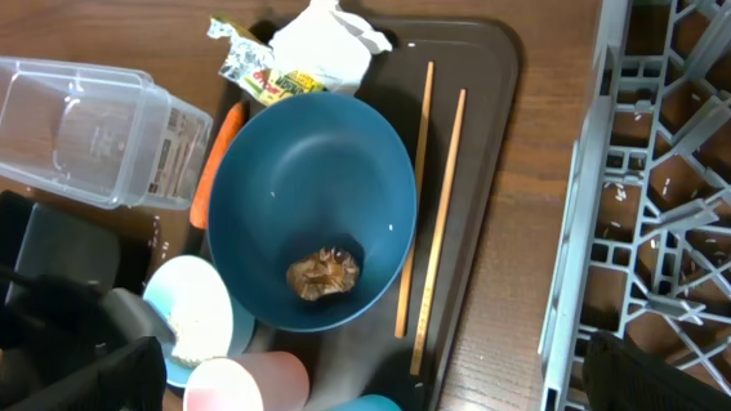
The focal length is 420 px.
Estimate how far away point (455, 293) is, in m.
0.337
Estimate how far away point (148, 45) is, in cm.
53.8
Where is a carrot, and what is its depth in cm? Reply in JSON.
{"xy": [236, 116], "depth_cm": 43.8}
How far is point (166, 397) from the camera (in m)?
0.449
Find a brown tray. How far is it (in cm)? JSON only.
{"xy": [353, 354], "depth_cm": 36.6}
